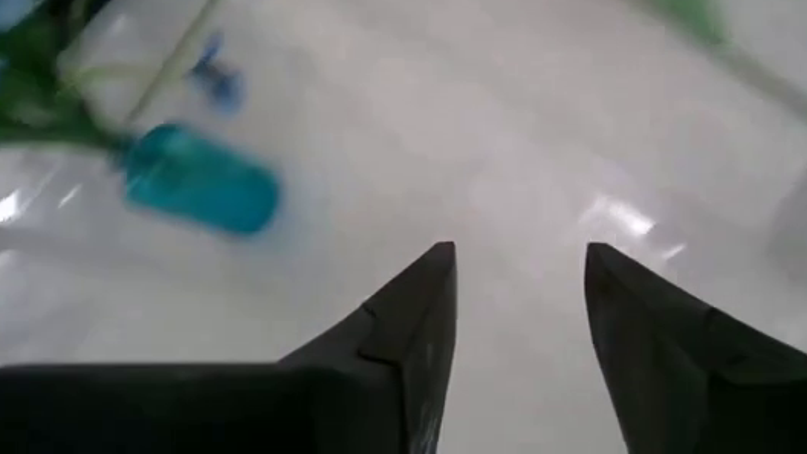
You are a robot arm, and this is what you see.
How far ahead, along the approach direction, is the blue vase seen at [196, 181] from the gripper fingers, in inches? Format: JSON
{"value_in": 8.3}
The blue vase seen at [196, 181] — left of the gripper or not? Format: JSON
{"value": true}
